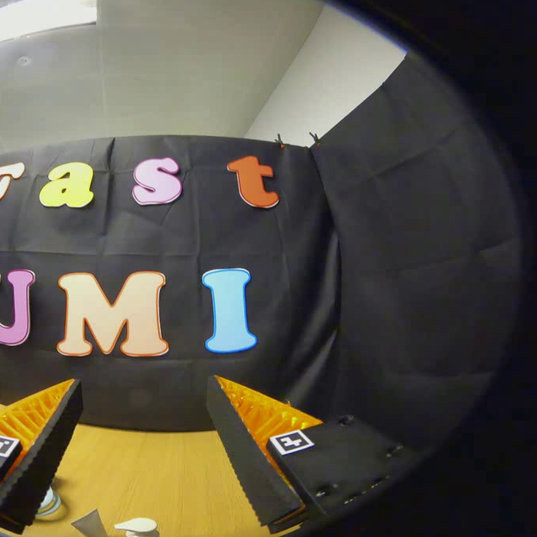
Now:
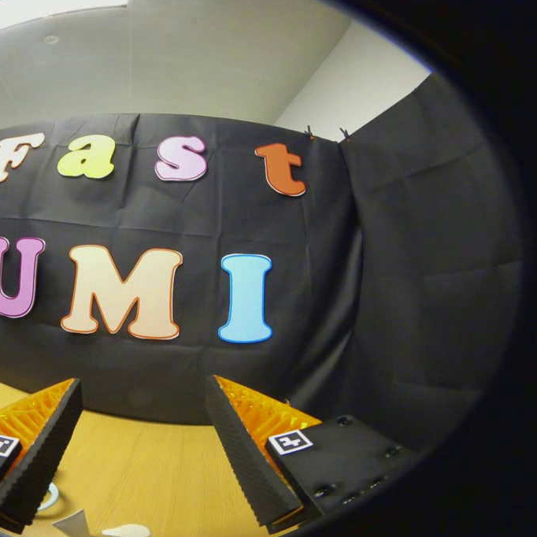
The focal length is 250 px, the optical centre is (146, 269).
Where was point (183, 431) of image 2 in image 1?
[184, 437]
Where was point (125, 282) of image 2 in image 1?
[113, 305]
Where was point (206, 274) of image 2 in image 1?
[189, 291]
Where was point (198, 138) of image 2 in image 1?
[172, 159]
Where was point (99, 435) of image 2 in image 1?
[105, 445]
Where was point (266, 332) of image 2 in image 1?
[251, 340]
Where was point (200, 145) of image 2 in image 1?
[174, 166]
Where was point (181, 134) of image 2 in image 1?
[155, 156]
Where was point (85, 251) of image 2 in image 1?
[73, 279]
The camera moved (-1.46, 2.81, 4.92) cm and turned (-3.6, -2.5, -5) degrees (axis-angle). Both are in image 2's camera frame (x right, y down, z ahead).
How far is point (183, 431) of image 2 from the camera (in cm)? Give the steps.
Match in image 1: (184, 437)
Lens distortion: too large to triangulate
Depth by eye ~ 61.7 cm
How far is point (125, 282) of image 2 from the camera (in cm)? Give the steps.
Match in image 1: (113, 305)
Lens distortion: small
With the camera's turn undone = (113, 305) rotated by (3.6, 2.5, 5) degrees = (122, 286)
Shift in y = 286 - 282 = 4 px, too small to triangulate
Depth by eye ~ 74.4 cm
